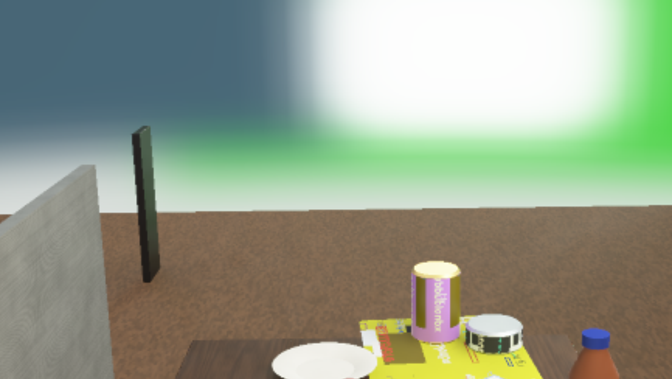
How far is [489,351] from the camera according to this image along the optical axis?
55.42 inches

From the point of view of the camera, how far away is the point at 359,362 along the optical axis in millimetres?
1378

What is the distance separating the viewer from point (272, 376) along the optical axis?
53.63 inches

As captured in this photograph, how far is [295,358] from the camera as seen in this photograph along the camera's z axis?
1.397 m
